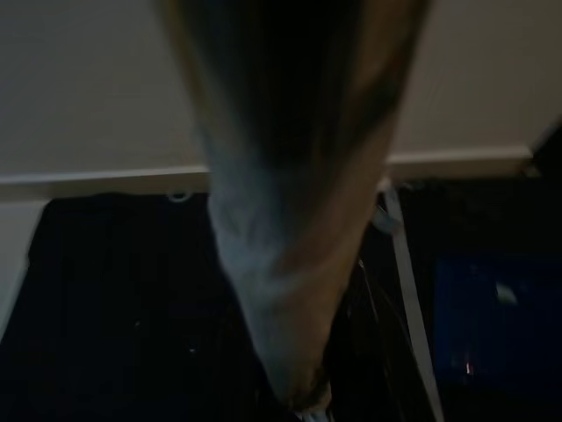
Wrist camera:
Distance of point (104, 181) from the lens? Roughly is fine.
33 inches
Tell me the distance between the camera and point (140, 259). Roughly is fine.
32 inches
Roughly how much farther back than point (262, 352) is point (505, 293)? Roughly is fine.
29 inches
At what distance from the camera does point (418, 236) appear? Roughly is fine.
33 inches
What's the distance from my viewpoint to point (248, 345)? Roughly is fine.
3 inches
Range to point (30, 280)? Roughly is fine.
32 inches
what is distance between point (248, 345) and point (104, 181)
Roughly is fine.
35 inches
